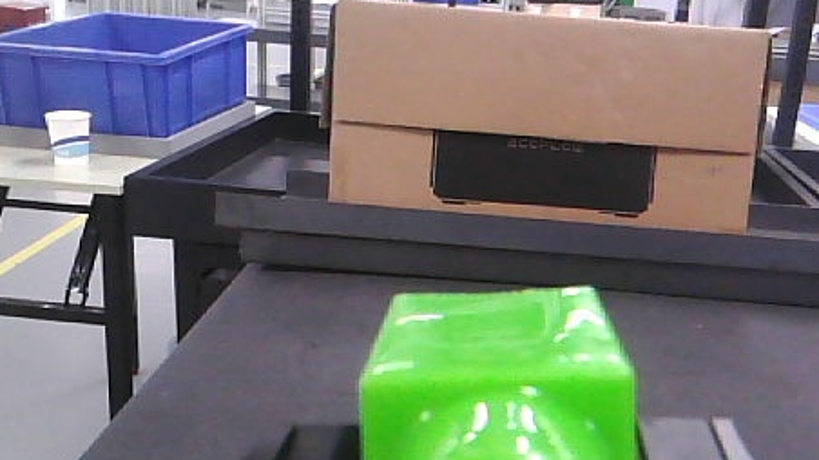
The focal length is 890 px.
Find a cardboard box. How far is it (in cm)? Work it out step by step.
Position in the image: (464, 111)
Edge pixels: (332, 100), (757, 132)
Size in pixels = sqrt((757 - 332)^2 + (132 - 100)^2) = 426 px
Actual size ≈ 44.9 cm
Depth = focal length * actual size / size in pixels = 890 * 44.9 / 426 = 93.8 cm
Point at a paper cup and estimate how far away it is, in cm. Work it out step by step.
Position in the image: (69, 125)
Edge pixels: (68, 111), (68, 163)
Size in pixels = 163 - 111 = 52 px
Actual size ≈ 8.3 cm
Depth = focal length * actual size / size in pixels = 890 * 8.3 / 52 = 142.1 cm
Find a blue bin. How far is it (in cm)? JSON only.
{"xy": [151, 75], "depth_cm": 148.5}
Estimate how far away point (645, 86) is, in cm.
93.8
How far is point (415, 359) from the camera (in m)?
0.099
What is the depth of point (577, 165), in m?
0.959
